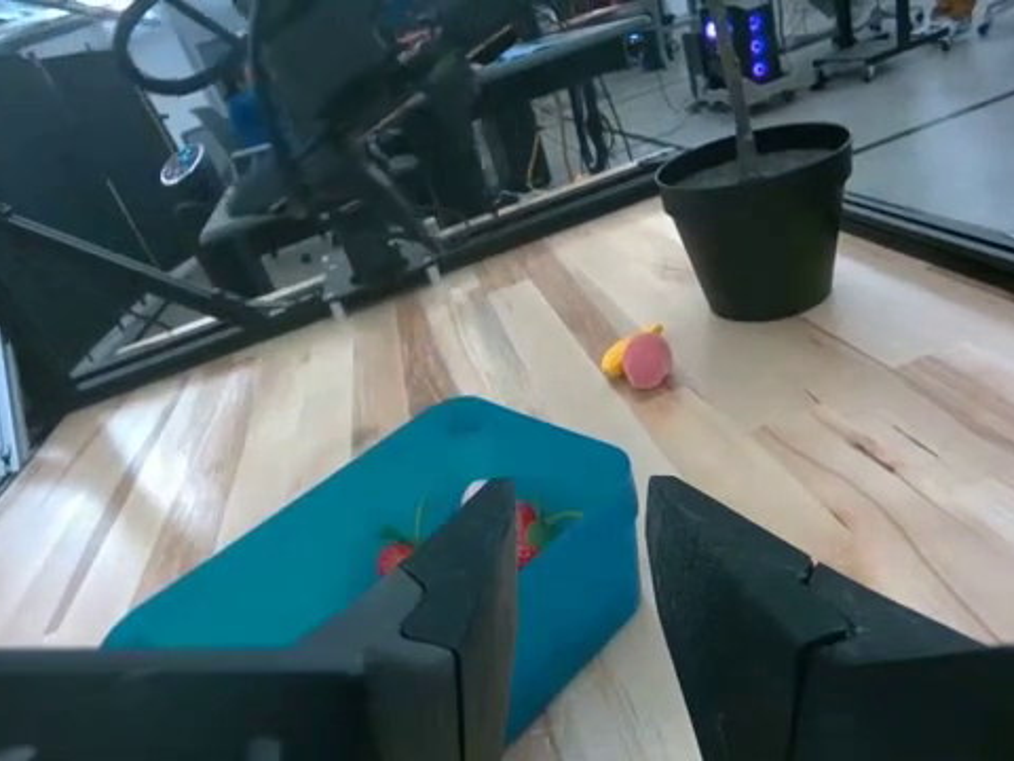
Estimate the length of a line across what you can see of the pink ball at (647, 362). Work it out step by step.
Actual span ≈ 3.4 cm
Opposite edges: (647, 335), (647, 390)
Span in the image = 390 - 335 = 55 px
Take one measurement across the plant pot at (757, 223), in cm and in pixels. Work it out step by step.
Actual span ≈ 9.6 cm
Opposite edges: (684, 245), (842, 205)
Span in the image = sqrt((842 - 684)^2 + (245 - 205)^2) = 163 px
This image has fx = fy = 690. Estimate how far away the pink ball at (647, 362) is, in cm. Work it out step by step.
Distance = focal length * actual span / span in the image = 690 * 3.4 / 55 = 42.7 cm
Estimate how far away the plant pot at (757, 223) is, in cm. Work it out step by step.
Distance = focal length * actual span / span in the image = 690 * 9.6 / 163 = 40.6 cm
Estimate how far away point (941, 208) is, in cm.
243.8
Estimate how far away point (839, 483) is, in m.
0.31
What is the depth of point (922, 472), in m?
0.30
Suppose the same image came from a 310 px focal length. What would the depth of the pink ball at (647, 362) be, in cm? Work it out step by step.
Distance = focal length * actual span / span in the image = 310 * 3.4 / 55 = 19.2 cm
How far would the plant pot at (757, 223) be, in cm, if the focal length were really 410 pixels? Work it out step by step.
Distance = focal length * actual span / span in the image = 410 * 9.6 / 163 = 24.1 cm
